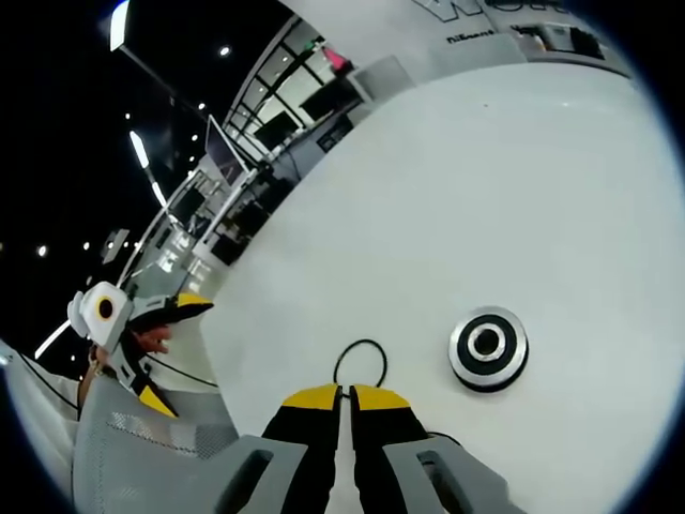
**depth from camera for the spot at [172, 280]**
398.9 cm or so.

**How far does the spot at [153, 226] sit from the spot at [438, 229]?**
Approximately 574.6 cm.

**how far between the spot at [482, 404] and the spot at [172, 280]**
Estimated: 552.7 cm.

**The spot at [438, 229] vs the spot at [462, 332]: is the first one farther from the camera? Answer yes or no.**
Yes.

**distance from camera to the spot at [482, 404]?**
I'd estimate 8.8 cm.

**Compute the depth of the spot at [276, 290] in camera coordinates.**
Around 29.1 cm.

